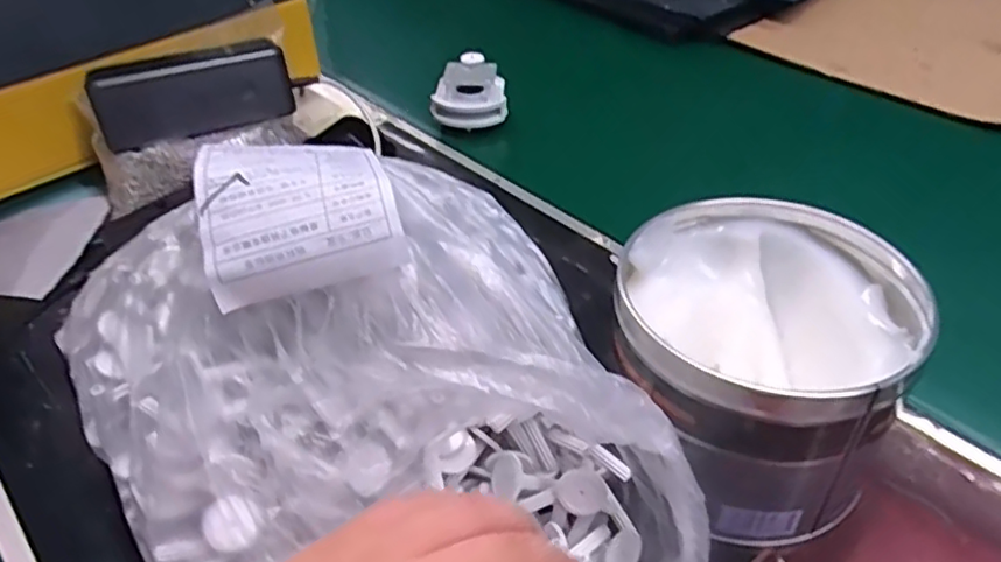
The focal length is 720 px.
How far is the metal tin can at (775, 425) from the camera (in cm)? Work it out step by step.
Endpoints: (764, 198), (764, 547)
Physical size: about 16.4 cm
Apparent size = 547 - 198 = 349 px
Depth = focal length * physical size / apparent size = 720 * 16.4 / 349 = 33.8 cm
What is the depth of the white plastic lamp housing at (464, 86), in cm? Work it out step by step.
Endpoints: (469, 50), (469, 131)
Physical size: about 7.0 cm
Apparent size = 131 - 50 = 81 px
Depth = focal length * physical size / apparent size = 720 * 7.0 / 81 = 62.2 cm
